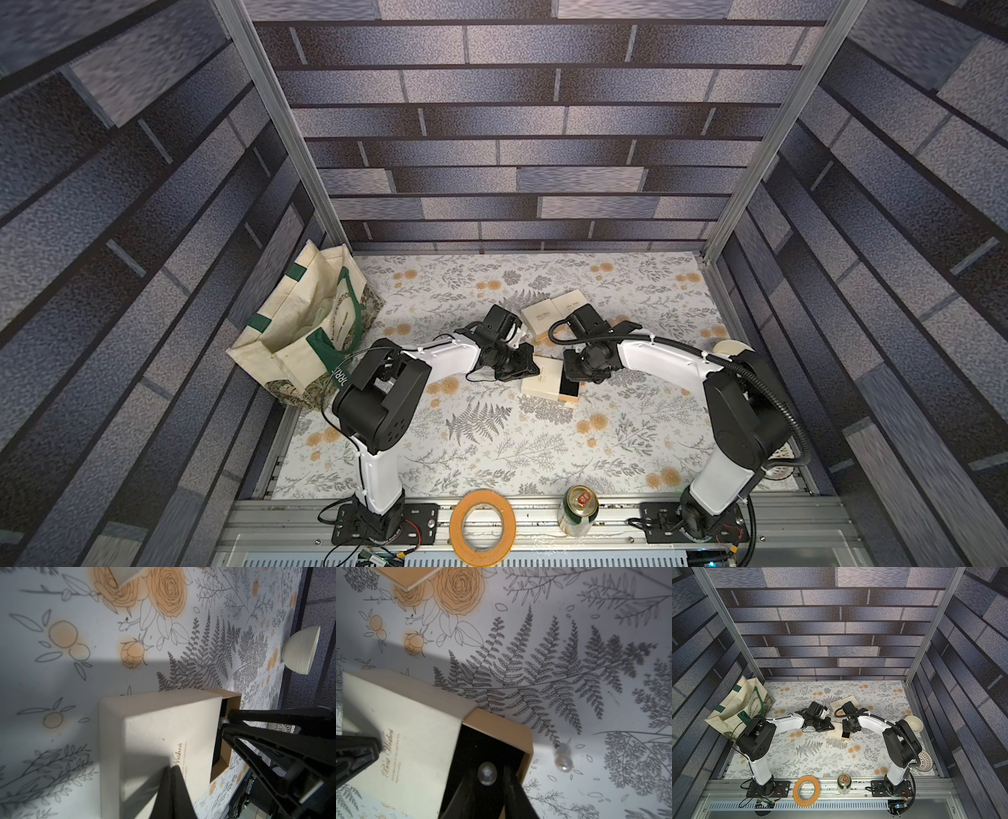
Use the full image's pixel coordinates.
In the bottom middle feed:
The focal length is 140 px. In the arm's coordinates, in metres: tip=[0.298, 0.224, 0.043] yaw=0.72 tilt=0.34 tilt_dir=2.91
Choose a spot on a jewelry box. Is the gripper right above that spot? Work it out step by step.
Jewelry box: at (406, 730)
Where the gripper would land: (496, 748)
Gap right in the image ~ -0.056 m
Gap up in the image ~ 0.026 m
Image right, in the arm's axes = (cos(yaw), sin(yaw)) = (cos(0.72), sin(0.72)) = (0.752, 0.659)
Image up, in the arm's axes = (-sin(yaw), cos(yaw)) = (-0.659, 0.752)
Move = gap right * image right + gap up * image up = -0.056 * (0.752, 0.659) + 0.026 * (-0.659, 0.752) = (-0.059, -0.017) m
New position = tip + move = (0.298, 0.224) + (-0.059, -0.017) = (0.239, 0.207) m
Distance to move = sqrt((-0.059)**2 + (-0.017)**2) = 0.061 m
Lined up (within 0.02 m)? 0.061 >= 0.02, so no
